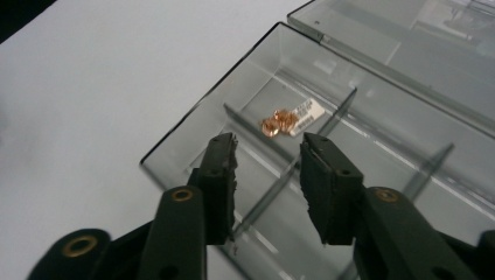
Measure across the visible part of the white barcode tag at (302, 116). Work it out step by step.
Physical size ≈ 1.5 cm
Edge pixels: (296, 109), (310, 125)
Size in pixels = √((310 − 296)² + (125 − 109)²) = 21 px
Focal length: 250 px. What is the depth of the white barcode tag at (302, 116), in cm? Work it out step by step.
Depth = focal length × physical size ÷ size in pixels = 250 × 1.5 ÷ 21 = 17.9 cm
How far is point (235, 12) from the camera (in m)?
0.231
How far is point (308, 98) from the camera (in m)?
0.183
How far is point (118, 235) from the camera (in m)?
0.176
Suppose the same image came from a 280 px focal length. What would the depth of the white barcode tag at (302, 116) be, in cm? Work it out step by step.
Depth = focal length × physical size ÷ size in pixels = 280 × 1.5 ÷ 21 = 20.0 cm
